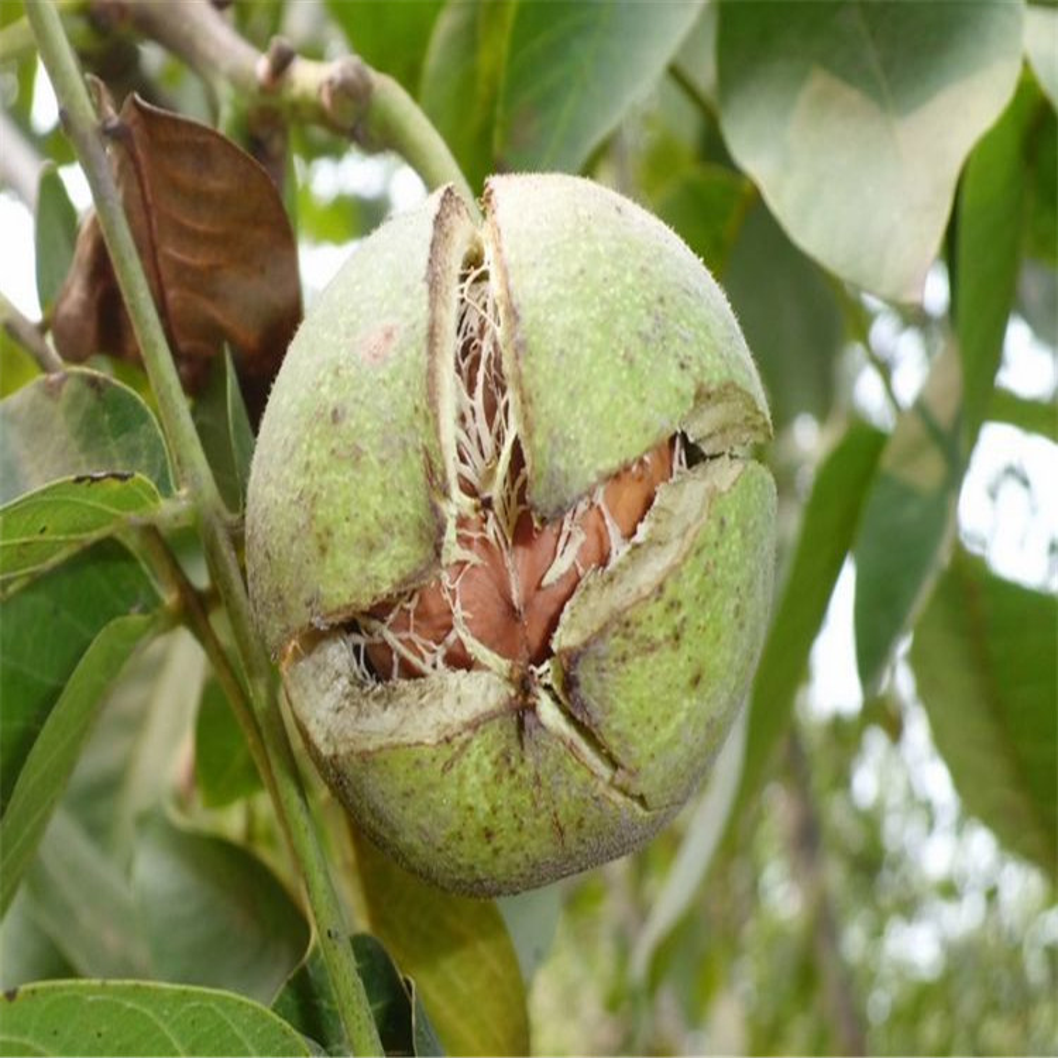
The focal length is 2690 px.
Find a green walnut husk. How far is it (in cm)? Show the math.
Location: (574, 429)
Endpoints: (501, 892), (529, 181)
Size in pixels = sqrt((529 - 501)^2 + (892 - 181)^2) = 712 px
Physical size: about 5.2 cm
Distance from the camera = focal length * physical size / size in pixels = 2690 * 5.2 / 712 = 19.6 cm
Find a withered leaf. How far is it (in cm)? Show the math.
Location: (188, 254)
Endpoints: (157, 107), (256, 418)
Size in pixels = sqrt((256 - 157)^2 + (418 - 107)^2) = 326 px
Physical size: about 2.9 cm
Distance from the camera = focal length * physical size / size in pixels = 2690 * 2.9 / 326 = 23.9 cm
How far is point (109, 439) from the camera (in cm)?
22.3
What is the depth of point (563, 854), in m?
0.197
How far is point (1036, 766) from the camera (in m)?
0.306
